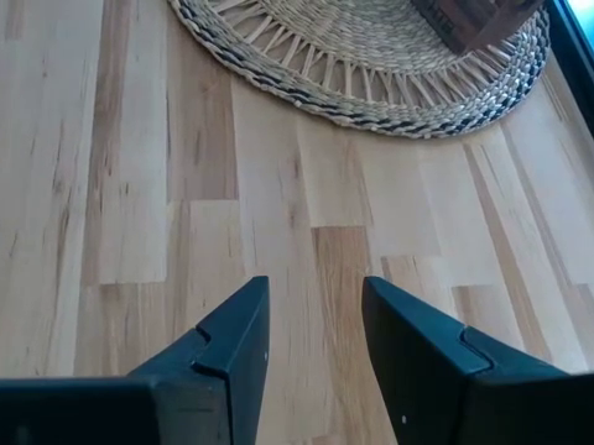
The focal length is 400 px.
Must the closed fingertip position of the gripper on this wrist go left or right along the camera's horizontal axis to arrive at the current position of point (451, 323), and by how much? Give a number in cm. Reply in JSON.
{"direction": "right", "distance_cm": 2.3}

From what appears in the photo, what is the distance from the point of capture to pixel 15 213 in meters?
0.211

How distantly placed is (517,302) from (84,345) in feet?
0.872

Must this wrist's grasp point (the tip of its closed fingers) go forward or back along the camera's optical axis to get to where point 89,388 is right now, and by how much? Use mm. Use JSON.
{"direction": "back", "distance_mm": 76}

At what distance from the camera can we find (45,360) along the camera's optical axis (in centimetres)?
18.9

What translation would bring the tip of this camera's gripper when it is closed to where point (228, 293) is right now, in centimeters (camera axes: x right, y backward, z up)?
(-4.6, -11.5, -2.1)

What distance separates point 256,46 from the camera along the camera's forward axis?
0.972ft

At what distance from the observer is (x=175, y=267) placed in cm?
22.2

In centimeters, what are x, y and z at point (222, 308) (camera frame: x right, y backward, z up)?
(-1.6, -8.3, -1.8)

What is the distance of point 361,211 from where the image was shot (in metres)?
0.268

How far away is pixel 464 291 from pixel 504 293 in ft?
0.100

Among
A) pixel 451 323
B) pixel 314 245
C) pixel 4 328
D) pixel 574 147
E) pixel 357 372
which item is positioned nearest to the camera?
pixel 451 323

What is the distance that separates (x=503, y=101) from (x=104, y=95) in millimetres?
307

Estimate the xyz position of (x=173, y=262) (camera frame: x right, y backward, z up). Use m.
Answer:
(-0.069, -0.223, -0.023)

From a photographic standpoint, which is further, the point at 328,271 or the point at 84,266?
the point at 328,271

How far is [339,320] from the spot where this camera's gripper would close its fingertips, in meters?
0.133

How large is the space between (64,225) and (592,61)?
45.0cm

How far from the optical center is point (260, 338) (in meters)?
0.083

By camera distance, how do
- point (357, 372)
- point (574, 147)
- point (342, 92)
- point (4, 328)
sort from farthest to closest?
point (574, 147) > point (342, 92) > point (357, 372) > point (4, 328)

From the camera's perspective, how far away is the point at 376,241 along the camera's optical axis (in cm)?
26.3

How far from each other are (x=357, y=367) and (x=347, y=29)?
258mm

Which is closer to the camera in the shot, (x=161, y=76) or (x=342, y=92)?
(x=161, y=76)

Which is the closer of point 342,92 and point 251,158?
point 251,158

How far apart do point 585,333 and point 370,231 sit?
165 mm

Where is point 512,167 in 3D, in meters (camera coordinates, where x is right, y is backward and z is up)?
(0.170, -0.321, 0.043)

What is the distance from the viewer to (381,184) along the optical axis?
11.06 inches

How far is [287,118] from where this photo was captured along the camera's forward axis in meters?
0.282
